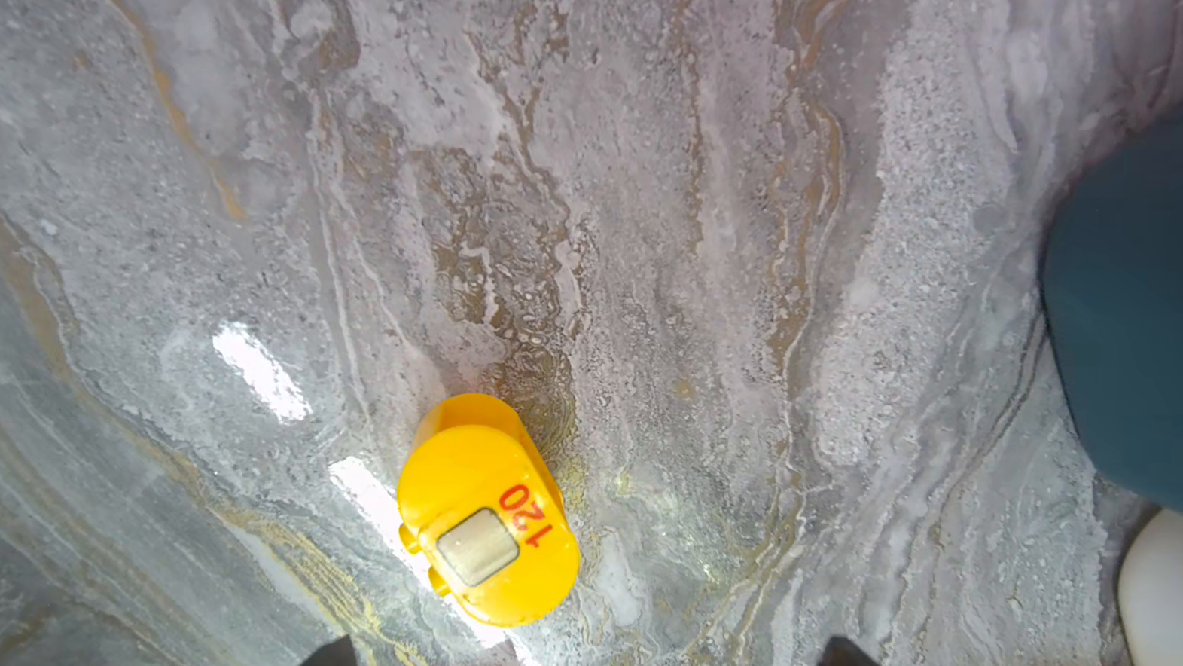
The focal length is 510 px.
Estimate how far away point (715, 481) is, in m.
0.19
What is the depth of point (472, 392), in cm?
16.7
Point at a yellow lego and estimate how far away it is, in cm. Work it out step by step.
Location: (480, 499)
Edge pixels: (415, 552), (551, 477)
Span in pixels = sqrt((551 - 415)^2 + (552 - 477)^2) = 155 px
Actual span: about 4.3 cm
Depth = focal length * actual span / span in pixels = 510 * 4.3 / 155 = 14.1 cm
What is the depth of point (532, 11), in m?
0.15
